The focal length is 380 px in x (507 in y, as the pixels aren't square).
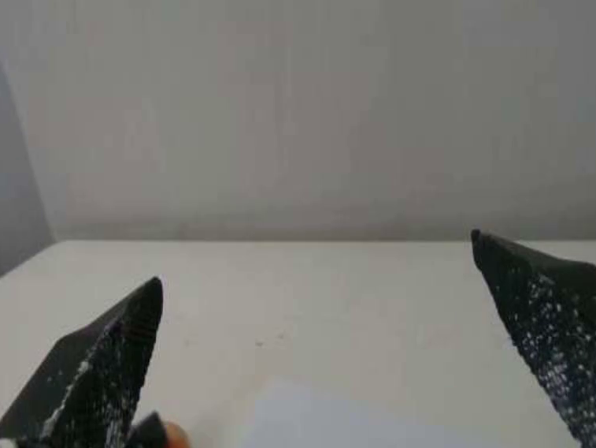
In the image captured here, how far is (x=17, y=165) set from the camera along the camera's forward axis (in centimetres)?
62.2

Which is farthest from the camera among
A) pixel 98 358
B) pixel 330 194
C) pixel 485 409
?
pixel 330 194

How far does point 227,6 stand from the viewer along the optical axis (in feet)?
1.35

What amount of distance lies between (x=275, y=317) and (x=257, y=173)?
0.490 feet

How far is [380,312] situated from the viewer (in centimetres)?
34.6

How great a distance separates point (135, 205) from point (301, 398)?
14.82 inches

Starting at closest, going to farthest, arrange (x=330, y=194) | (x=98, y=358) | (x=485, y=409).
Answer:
1. (x=98, y=358)
2. (x=485, y=409)
3. (x=330, y=194)

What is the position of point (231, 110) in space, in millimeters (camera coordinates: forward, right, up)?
(448, -78, 101)

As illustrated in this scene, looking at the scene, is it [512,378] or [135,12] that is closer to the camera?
[512,378]

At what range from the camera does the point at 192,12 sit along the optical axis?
0.43m

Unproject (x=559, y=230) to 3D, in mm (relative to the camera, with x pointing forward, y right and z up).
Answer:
(363, 249, -5)

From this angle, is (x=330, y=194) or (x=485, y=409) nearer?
(x=485, y=409)

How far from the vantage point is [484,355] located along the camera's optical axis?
0.29m

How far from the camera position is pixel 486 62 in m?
0.34

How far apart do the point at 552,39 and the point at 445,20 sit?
8.8 centimetres

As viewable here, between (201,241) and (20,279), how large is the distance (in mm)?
259

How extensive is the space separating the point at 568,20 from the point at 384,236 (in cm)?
22.3

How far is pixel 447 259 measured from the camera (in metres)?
0.39

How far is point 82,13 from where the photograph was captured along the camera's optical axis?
19.00 inches

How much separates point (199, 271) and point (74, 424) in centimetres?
39.3

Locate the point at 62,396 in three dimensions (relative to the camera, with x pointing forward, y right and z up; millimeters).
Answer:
(75, -46, -25)

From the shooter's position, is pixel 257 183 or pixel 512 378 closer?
pixel 512 378

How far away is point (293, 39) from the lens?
397 millimetres
